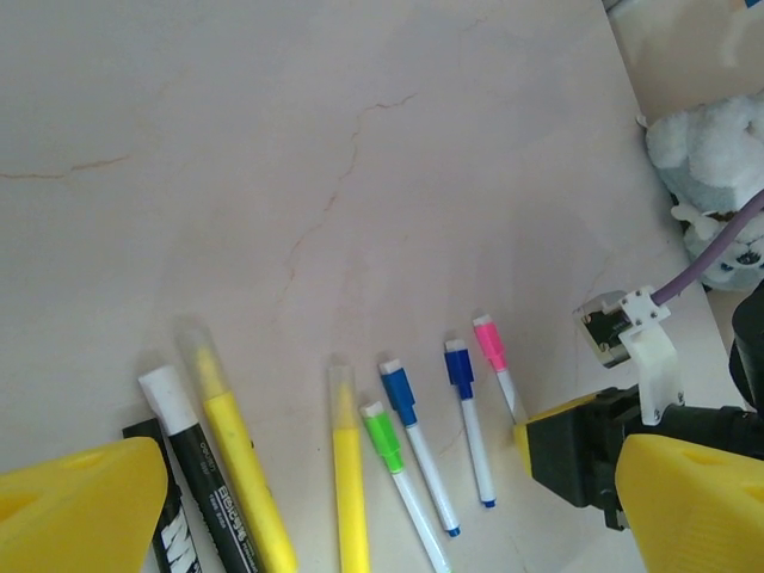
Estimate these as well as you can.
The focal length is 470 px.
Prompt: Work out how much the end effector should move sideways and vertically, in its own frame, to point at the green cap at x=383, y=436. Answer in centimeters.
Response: In the end effector's frame, pointing the fingers straight at the green cap at x=383, y=436 calls for a shift of 0.2 cm left and 12.5 cm down.

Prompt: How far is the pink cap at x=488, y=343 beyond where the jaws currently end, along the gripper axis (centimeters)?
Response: 22.5 cm forward.

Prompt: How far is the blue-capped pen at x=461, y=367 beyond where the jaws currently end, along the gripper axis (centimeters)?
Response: 19.6 cm forward.

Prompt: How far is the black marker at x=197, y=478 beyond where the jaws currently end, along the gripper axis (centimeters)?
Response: 8.4 cm forward.

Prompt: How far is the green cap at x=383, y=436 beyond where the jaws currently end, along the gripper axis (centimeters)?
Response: 13.9 cm forward.

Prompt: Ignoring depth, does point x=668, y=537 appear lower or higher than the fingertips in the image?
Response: In the image, point x=668, y=537 appears lower than the fingertips.

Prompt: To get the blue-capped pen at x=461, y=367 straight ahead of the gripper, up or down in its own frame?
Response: Move down.

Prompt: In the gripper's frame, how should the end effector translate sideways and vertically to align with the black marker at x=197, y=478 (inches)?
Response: The gripper should go 3.4 in left and 3.9 in down.

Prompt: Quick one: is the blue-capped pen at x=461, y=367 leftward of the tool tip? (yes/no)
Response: no

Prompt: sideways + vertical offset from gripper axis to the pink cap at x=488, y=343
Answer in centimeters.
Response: The sideways and vertical offset from the gripper's axis to the pink cap at x=488, y=343 is 7.5 cm right and 11.6 cm down.

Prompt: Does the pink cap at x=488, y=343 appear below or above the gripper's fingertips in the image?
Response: The pink cap at x=488, y=343 appears above the gripper's fingertips in the image.

